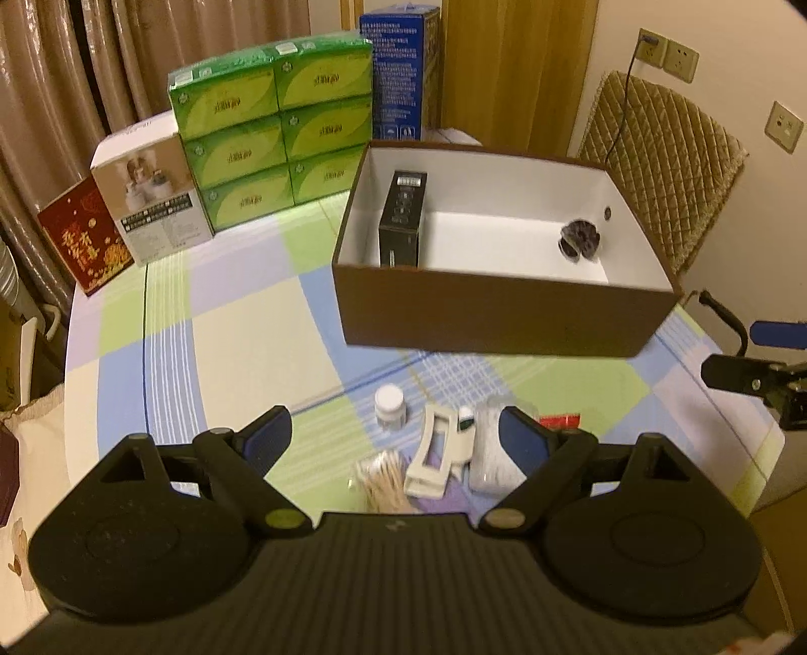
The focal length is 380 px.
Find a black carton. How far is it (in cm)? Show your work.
Position in the image: (401, 222)
Edges: (381, 217), (420, 221)
Span in pixels = √((420 − 381)² + (221 − 217)²) = 39 px
Actual span ≈ 4.2 cm
Distance from the camera = focal length × actual span / span in pixels = 380 × 4.2 / 39 = 40.9 cm
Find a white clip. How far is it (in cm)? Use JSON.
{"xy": [435, 455], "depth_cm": 30.4}
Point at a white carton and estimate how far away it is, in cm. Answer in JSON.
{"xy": [150, 202], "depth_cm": 40.9}
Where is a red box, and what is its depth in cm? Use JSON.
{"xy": [83, 242], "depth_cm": 37.7}
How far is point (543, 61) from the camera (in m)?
0.697
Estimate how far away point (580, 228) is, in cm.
46.6
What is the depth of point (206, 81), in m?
0.333
